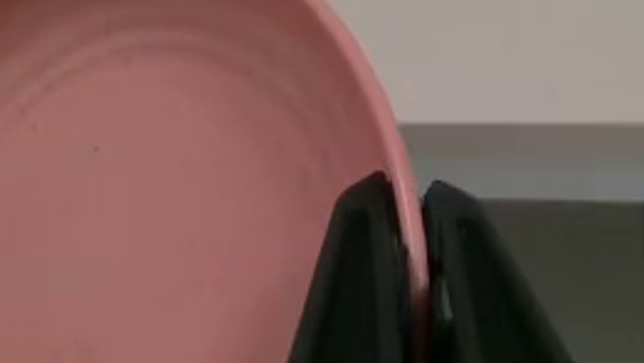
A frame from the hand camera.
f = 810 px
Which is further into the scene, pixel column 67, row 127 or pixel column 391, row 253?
I'd go with pixel column 67, row 127.
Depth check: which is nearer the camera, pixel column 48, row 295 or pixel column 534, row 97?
The closer one is pixel column 48, row 295.
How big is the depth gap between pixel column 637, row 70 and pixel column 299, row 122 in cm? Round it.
About 16 centimetres further away.
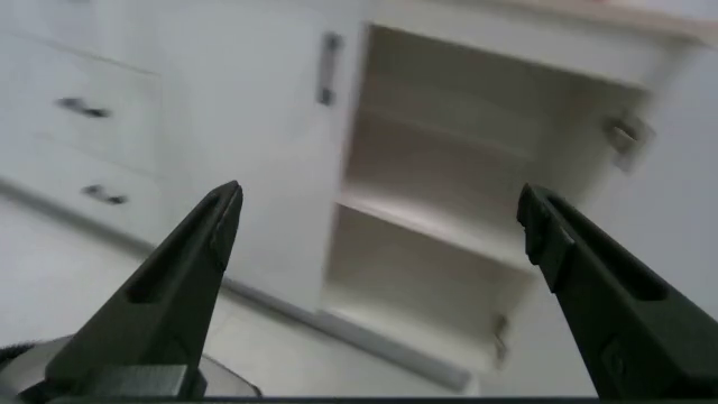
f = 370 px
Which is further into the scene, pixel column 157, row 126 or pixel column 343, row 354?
I'd go with pixel column 343, row 354.
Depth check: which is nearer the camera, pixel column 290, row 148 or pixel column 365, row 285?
The closer one is pixel column 290, row 148.
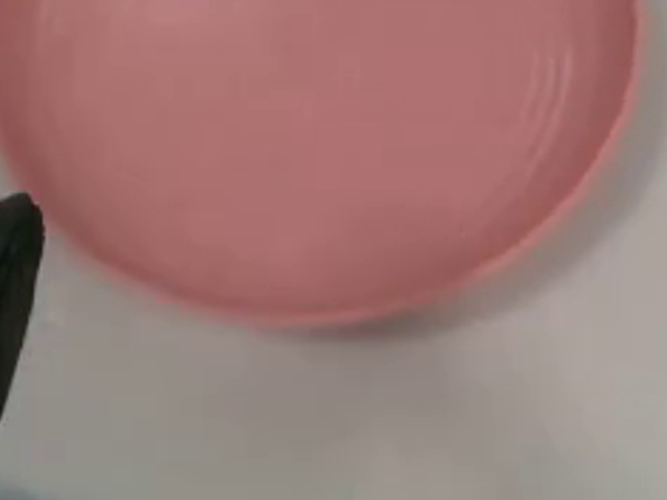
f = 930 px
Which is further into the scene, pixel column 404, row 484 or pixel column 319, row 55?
I'd go with pixel column 319, row 55.
